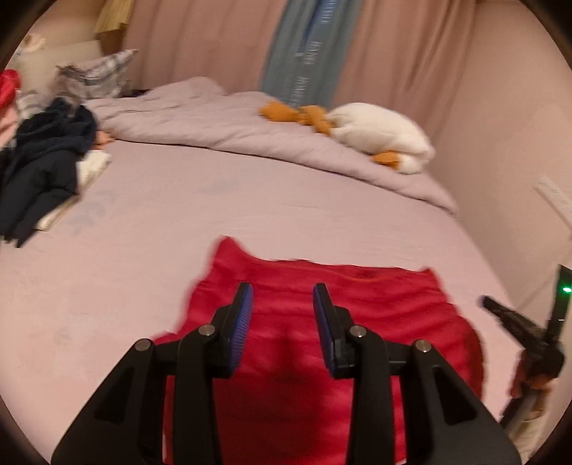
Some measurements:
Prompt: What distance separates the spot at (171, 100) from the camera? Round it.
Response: Looking through the camera, the spot at (171, 100) is about 78 cm away.

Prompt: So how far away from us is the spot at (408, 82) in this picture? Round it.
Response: The spot at (408, 82) is at a depth of 102 cm.

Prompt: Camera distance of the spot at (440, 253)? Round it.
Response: The spot at (440, 253) sits 52 cm from the camera.

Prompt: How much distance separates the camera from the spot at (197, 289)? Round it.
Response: The distance from the camera to the spot at (197, 289) is 19 cm.

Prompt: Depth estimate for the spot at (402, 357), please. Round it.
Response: Seen from the camera, the spot at (402, 357) lies at a depth of 6 cm.

